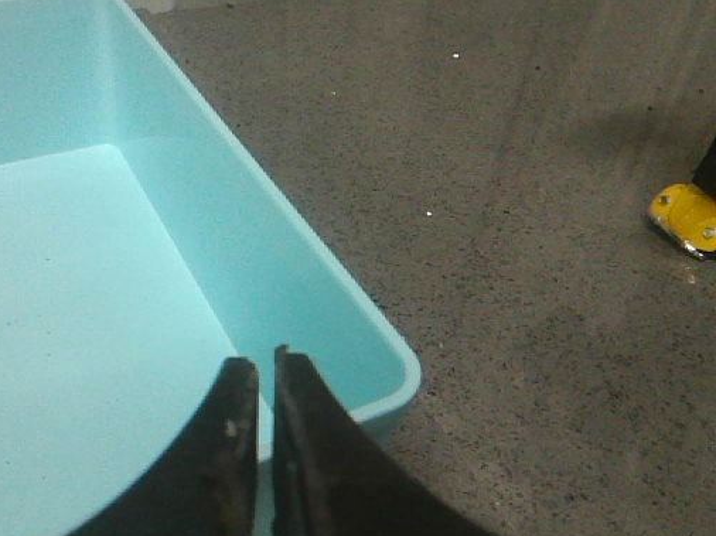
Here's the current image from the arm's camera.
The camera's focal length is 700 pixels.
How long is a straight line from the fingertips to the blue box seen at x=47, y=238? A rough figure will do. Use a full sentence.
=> The separation between the fingertips and the blue box seen at x=47, y=238 measures 29 centimeters.
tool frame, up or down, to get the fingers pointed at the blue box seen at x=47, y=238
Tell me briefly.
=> You'd move down.
